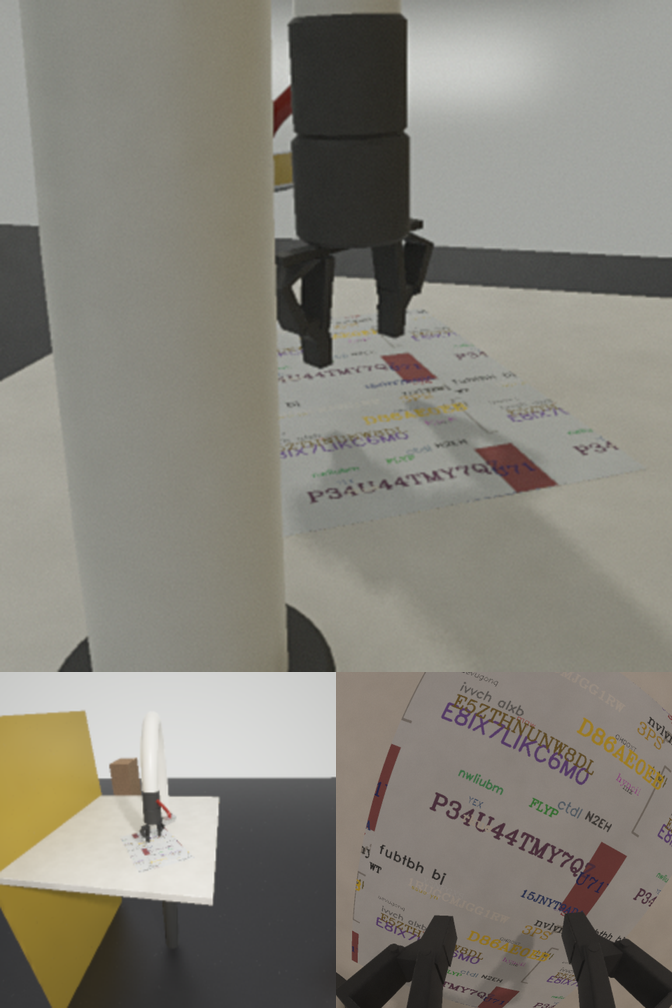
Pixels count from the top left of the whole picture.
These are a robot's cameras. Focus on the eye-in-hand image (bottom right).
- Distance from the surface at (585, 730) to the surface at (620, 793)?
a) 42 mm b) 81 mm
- a)
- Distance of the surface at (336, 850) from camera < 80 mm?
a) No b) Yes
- a)
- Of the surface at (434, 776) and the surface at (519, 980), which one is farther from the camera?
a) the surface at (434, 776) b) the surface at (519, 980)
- b)
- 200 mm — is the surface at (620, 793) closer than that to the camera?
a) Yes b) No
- a)
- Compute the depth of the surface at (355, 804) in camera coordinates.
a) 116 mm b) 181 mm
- a)
